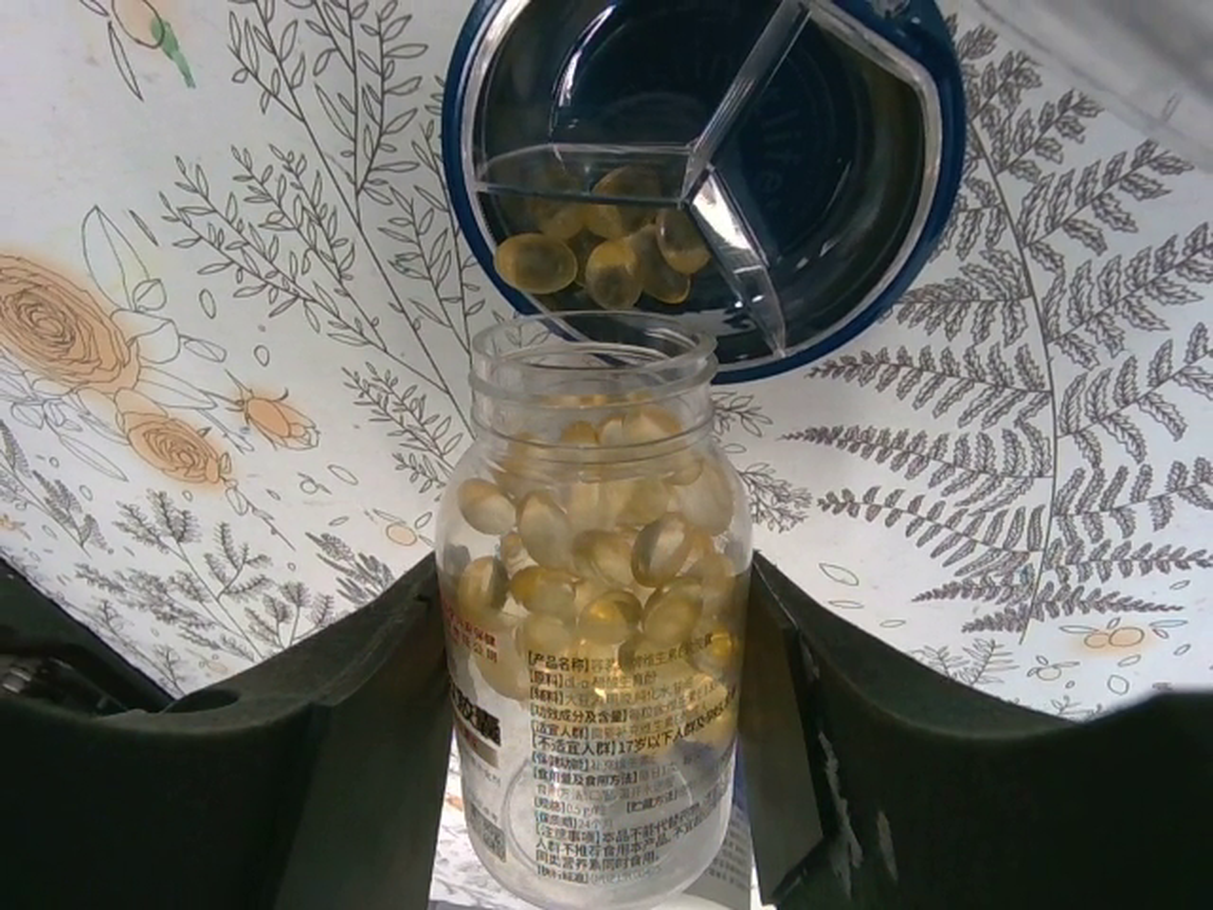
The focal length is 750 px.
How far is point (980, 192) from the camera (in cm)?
11.8
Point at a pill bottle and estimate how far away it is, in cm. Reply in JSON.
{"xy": [596, 548], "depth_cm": 10.2}
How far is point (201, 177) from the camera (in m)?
0.139
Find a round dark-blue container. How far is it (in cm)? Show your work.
Position in the image: (798, 124)
Edge pixels: (450, 191), (956, 191)
Apparent size = 956 - 450 = 506 px
Real size ≈ 7.3 cm
Distance = focal length · real size / apparent size = 750 · 7.3 / 506 = 10.8 cm
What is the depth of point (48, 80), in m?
0.131
